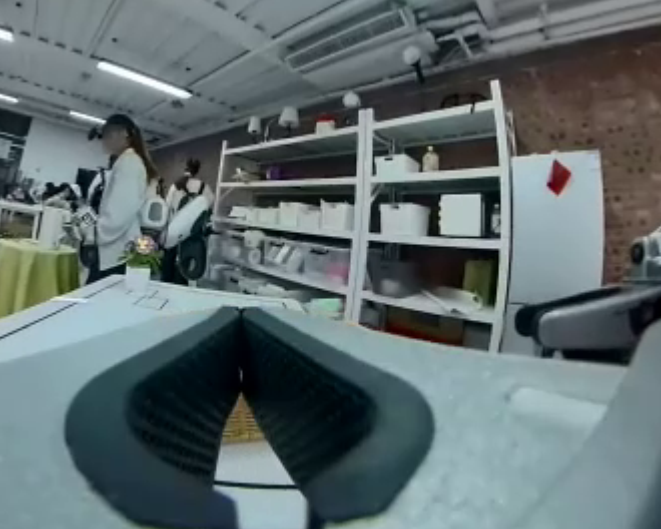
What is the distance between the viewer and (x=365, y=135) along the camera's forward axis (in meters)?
2.295

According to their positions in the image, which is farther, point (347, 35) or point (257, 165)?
point (257, 165)

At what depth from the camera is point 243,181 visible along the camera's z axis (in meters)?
3.208

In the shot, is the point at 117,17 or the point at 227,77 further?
the point at 227,77

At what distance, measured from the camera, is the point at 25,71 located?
7.786 ft

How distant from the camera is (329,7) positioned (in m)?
2.039

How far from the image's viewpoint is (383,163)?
2.277 meters

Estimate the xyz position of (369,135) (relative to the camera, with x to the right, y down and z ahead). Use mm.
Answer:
(344, -985, 2285)

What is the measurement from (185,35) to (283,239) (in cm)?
241.3

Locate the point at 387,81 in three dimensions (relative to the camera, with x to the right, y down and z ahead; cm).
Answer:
(68.6, -181.4, 280.4)

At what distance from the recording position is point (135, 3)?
1647 mm

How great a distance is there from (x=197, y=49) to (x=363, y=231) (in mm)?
2688

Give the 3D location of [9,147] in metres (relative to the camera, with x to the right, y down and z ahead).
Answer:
(-5.609, -1.637, 3.138)

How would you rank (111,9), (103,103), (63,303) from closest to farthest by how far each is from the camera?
1. (63,303)
2. (111,9)
3. (103,103)

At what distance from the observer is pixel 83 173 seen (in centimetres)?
400.8

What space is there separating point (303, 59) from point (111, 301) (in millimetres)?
2855

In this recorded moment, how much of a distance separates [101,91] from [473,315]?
557.0cm

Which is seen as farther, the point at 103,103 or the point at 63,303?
the point at 103,103

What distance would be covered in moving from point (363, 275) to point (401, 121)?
1198 millimetres

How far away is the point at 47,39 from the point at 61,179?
2711 mm

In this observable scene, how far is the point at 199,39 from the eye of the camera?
236.1 cm

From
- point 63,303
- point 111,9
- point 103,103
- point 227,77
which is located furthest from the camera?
point 103,103

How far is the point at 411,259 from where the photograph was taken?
285.8 cm
